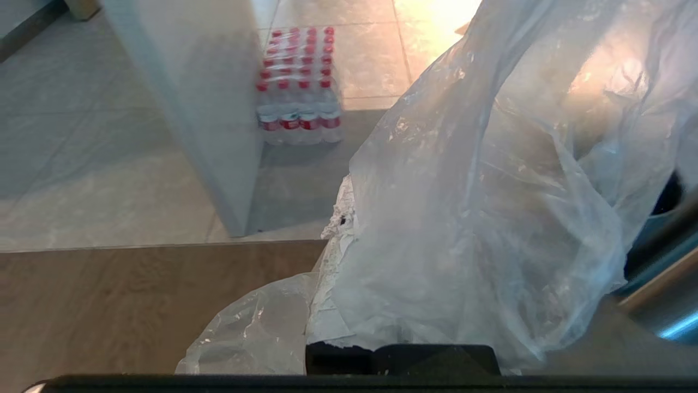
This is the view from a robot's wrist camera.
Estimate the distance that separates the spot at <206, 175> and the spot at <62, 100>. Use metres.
It comes to 1.121m.
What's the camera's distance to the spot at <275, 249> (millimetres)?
It's 899mm away.
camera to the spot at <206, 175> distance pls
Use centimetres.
Its depth is about 74.1cm.
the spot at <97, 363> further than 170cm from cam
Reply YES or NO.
NO.
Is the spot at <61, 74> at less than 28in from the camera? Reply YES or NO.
NO.
